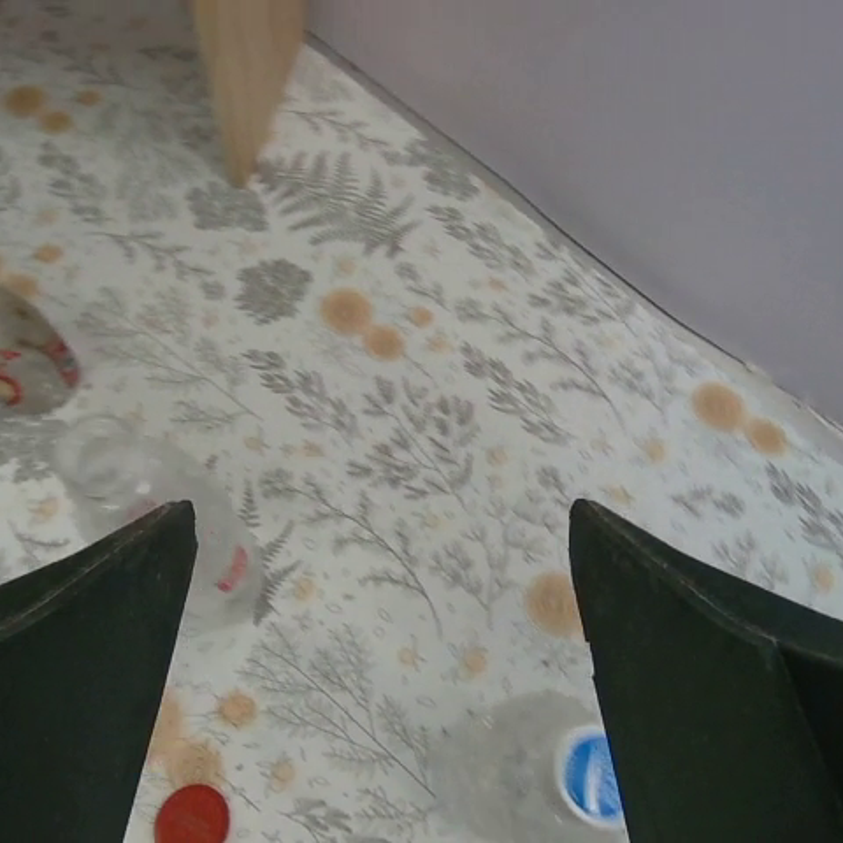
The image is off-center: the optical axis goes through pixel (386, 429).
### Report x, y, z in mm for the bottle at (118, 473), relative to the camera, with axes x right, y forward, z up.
(-97, 248, -16)

